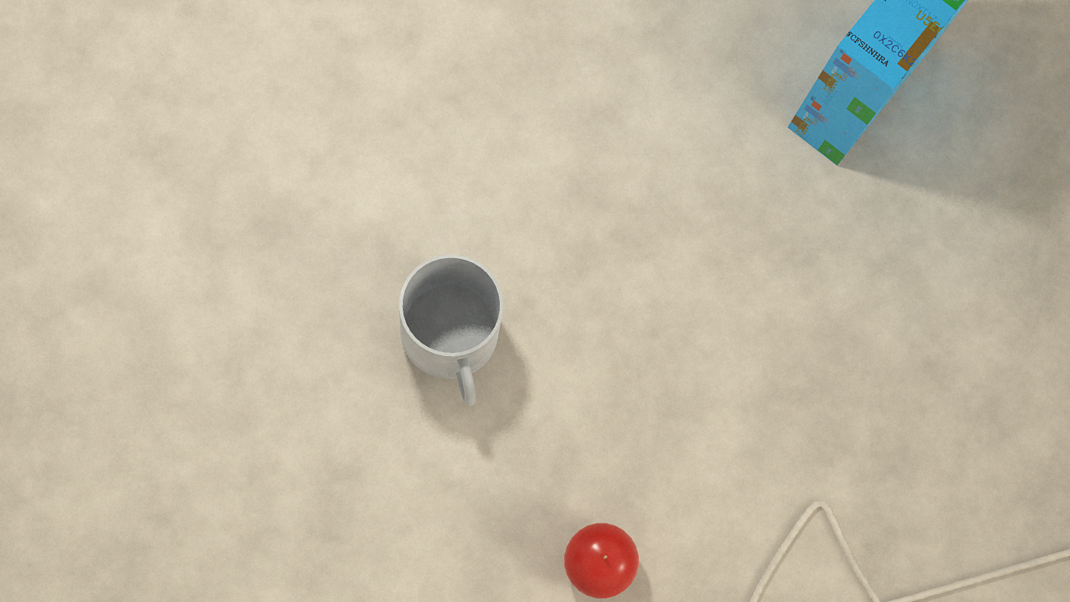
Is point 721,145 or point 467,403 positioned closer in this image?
point 467,403

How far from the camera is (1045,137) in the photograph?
1.88m

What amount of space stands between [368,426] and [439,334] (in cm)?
10.8

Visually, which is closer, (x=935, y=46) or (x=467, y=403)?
(x=467, y=403)

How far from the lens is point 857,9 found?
1897mm

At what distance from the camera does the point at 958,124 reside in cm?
187.7

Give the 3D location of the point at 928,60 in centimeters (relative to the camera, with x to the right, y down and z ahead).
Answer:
(38.6, -23.6, 188.9)

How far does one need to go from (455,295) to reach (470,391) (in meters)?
0.14

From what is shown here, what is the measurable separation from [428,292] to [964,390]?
0.52m

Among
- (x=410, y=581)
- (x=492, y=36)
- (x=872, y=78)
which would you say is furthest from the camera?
(x=492, y=36)

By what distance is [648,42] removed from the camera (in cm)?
187.7

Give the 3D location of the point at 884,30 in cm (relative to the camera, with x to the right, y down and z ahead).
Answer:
(29.9, -23.2, 164.6)

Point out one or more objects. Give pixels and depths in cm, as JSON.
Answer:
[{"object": "mug", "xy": [451, 318], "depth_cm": 180.2}]

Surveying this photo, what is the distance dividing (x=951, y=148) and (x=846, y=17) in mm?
166

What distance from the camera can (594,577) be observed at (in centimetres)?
170.5

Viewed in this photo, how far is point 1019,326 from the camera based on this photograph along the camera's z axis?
1.84 m

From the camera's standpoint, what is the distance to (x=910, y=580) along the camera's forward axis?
5.834 ft

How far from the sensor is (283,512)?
175.9 centimetres
